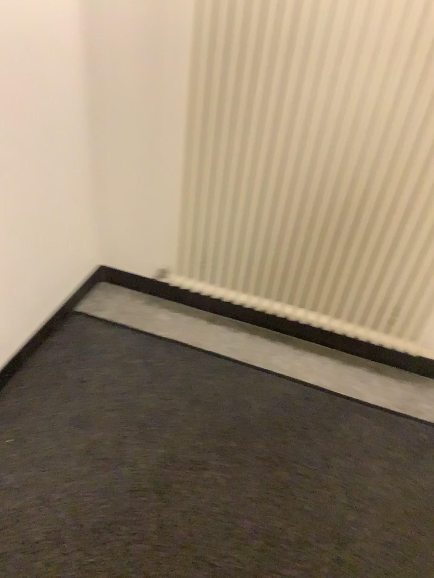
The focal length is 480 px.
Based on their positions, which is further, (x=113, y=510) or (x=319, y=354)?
(x=319, y=354)

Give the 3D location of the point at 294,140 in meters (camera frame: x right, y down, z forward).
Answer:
(0.25, -0.46, 1.55)

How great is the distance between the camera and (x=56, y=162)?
5.13 feet

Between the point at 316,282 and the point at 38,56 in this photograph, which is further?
the point at 316,282

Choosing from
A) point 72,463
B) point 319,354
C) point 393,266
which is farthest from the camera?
point 319,354

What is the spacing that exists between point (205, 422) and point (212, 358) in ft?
0.99

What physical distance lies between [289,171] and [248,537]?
1150 mm

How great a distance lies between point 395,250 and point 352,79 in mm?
580

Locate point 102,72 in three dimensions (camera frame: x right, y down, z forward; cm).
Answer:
(-40, -74, 168)

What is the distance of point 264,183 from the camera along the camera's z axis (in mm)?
1665

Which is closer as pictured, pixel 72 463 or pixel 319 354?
pixel 72 463

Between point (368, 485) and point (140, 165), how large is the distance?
1.40 m

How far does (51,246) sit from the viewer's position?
1.67 meters

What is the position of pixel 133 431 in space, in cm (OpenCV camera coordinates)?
(-28, 50, 159)

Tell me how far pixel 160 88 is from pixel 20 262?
2.50ft

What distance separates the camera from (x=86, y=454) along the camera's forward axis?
151cm

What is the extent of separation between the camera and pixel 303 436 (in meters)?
1.65

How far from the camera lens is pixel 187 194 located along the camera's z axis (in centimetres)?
181

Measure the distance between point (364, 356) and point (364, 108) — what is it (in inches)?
40.8

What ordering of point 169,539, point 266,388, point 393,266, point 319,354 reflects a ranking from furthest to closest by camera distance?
point 319,354, point 266,388, point 393,266, point 169,539

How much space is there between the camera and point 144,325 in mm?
2004

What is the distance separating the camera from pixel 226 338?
1.99 m

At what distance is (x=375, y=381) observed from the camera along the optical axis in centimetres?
187
